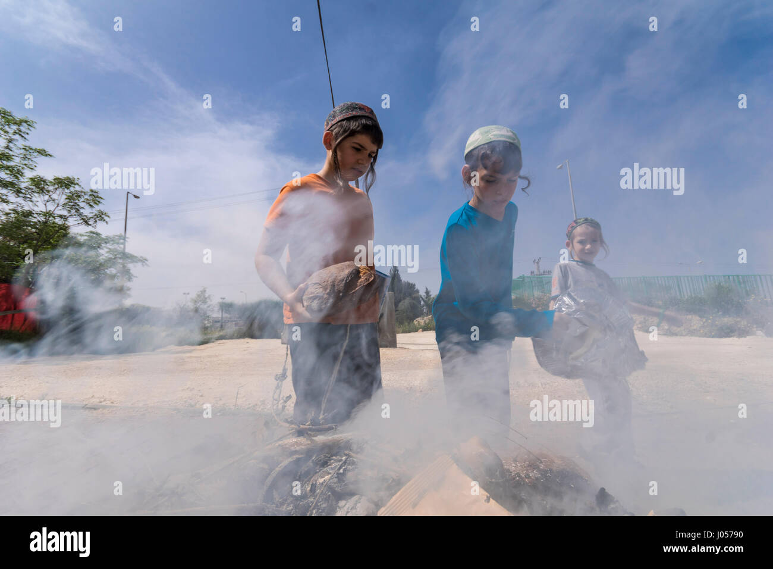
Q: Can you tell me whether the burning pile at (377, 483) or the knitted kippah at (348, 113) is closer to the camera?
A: the burning pile
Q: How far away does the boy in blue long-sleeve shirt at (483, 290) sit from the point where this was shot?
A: approx. 122.1 centimetres
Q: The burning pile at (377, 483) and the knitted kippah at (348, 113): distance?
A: approx. 122.4 centimetres
